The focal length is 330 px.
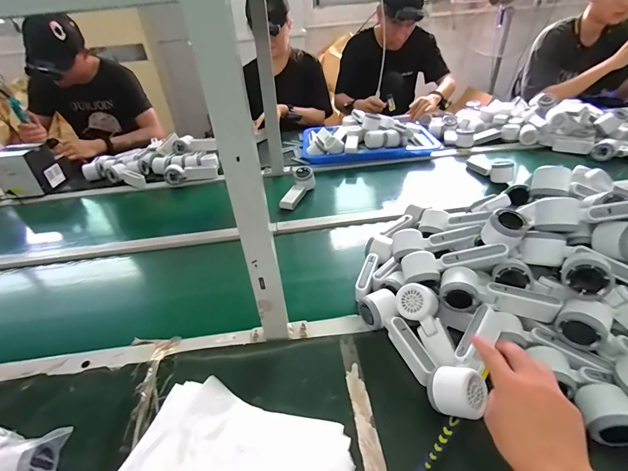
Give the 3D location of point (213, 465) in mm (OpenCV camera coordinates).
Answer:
(-112, 257, 373)

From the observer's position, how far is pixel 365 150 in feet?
3.840

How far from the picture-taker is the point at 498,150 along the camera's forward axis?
1196 mm

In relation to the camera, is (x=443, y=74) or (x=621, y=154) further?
(x=443, y=74)

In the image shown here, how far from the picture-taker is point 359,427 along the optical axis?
0.457 metres

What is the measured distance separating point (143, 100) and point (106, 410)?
1368mm

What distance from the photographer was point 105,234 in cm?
149.8

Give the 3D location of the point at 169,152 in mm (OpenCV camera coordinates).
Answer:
(-525, -302, 1217)

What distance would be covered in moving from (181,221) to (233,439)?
4.101 feet

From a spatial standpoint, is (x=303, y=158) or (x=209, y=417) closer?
(x=209, y=417)

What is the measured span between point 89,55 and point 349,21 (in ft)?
5.931

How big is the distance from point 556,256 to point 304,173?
0.665m

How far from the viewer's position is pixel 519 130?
1.167 m

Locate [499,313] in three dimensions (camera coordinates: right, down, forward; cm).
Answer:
(28.4, 11.9, 51.3)

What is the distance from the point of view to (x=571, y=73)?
150.4 cm

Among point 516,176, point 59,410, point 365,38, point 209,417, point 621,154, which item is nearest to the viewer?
point 209,417

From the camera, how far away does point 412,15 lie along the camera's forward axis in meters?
1.311

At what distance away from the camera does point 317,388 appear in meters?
0.506

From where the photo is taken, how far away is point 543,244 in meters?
0.553

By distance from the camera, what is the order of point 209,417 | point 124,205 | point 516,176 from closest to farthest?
point 209,417 < point 516,176 < point 124,205

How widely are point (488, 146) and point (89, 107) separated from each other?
5.264ft

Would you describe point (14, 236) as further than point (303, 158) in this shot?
Yes

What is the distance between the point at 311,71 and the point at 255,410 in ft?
4.518
